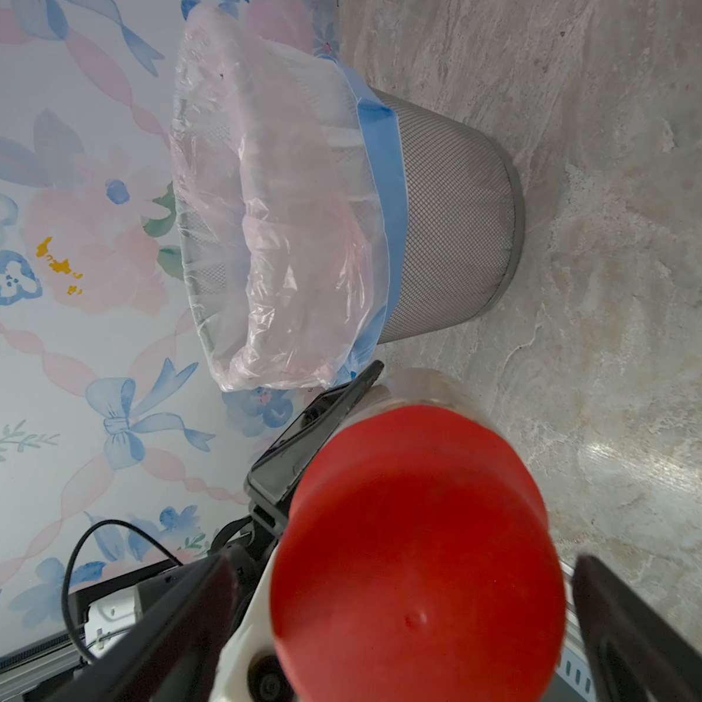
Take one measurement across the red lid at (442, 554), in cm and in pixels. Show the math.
Physical span ~ 5.8 cm
Edge pixels: (276, 554), (556, 554)
Apparent span = 556 - 276 = 280 px
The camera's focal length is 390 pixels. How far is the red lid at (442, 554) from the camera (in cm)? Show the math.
Distance from the camera = focal length * physical span / apparent span = 390 * 5.8 / 280 = 8.1 cm
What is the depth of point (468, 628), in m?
0.08
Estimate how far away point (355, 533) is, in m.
0.08
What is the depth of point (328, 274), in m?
0.26
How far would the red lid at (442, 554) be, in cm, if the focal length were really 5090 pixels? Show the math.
Distance from the camera = focal length * physical span / apparent span = 5090 * 5.8 / 280 = 105.4 cm
